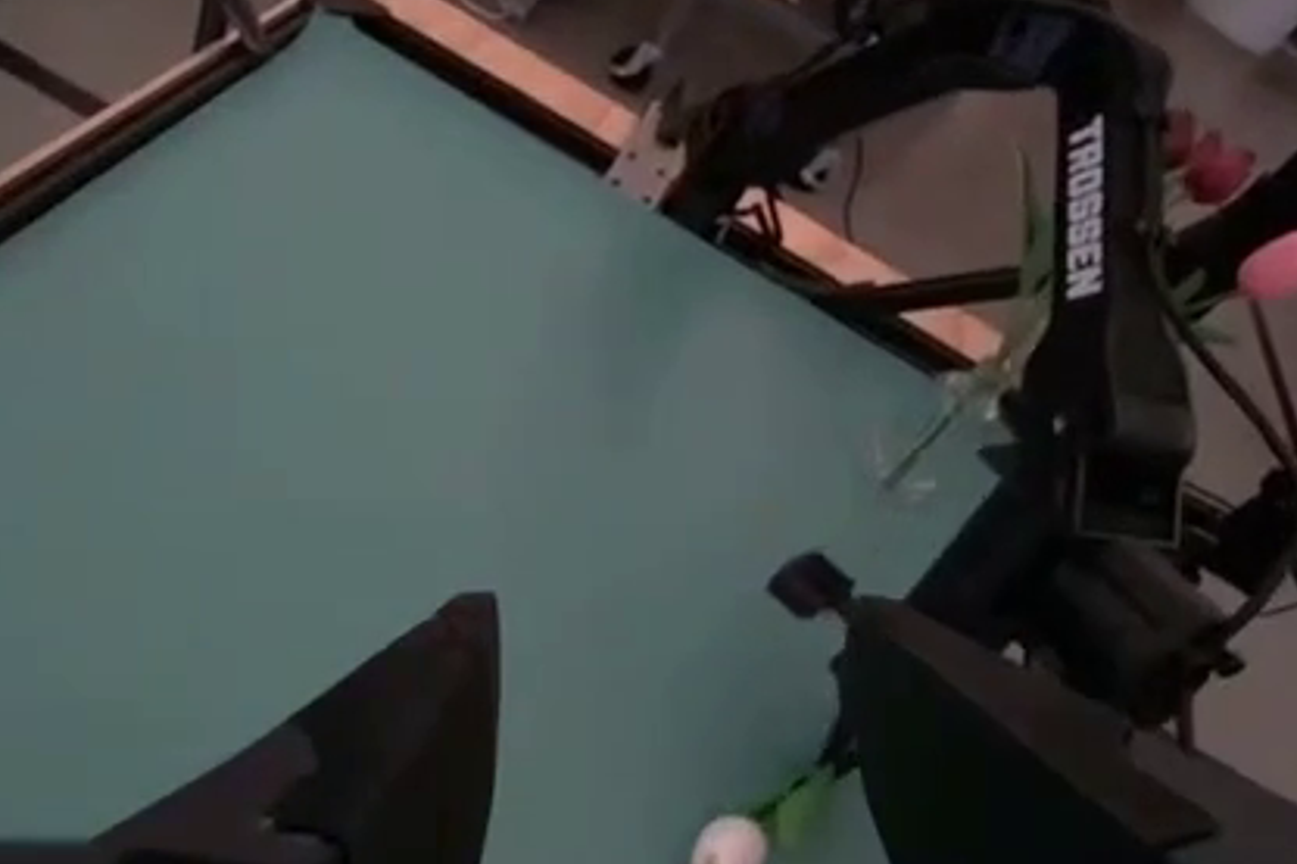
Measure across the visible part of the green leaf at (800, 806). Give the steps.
Actual size ≈ 5.2 cm
Opposite edges: (777, 842), (826, 769)
Size in the image = √((826 - 777)² + (842 - 769)²) = 88 px
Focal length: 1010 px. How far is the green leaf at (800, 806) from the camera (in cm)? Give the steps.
Depth = focal length · actual size / size in the image = 1010 · 5.2 / 88 = 59.7 cm
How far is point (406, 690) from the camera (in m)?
0.080
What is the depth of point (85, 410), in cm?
54.8
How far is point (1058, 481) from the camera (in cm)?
46.6
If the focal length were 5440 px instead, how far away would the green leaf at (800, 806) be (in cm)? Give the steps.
Depth = focal length · actual size / size in the image = 5440 · 5.2 / 88 = 321.5 cm
